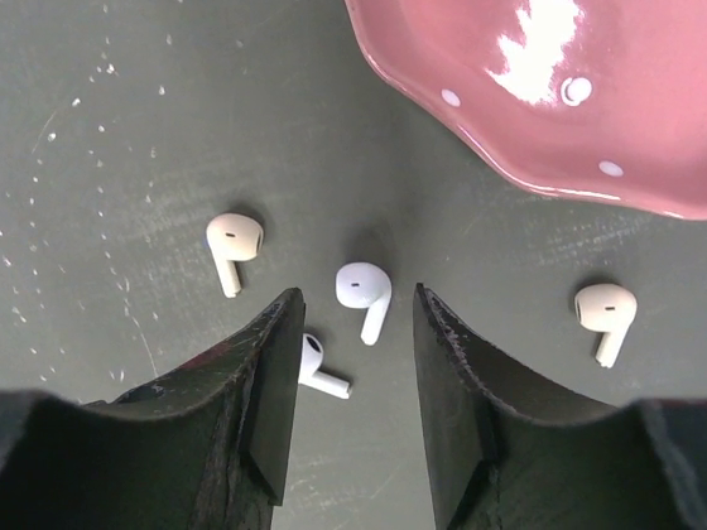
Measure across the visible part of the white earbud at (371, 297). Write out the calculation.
Real span ≈ 1.5 cm
Endpoints: (352, 309), (390, 286)
Span in pixels = √((390 - 352)² + (309 - 286)²) = 44 px
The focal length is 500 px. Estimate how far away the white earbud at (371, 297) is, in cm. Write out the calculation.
Distance = focal length · real span / span in pixels = 500 · 1.5 / 44 = 17.0 cm
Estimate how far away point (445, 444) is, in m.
0.091
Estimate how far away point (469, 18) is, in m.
0.134
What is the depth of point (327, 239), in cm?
16.8
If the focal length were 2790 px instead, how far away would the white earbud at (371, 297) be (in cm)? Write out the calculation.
Distance = focal length · real span / span in pixels = 2790 · 1.5 / 44 = 95.1 cm
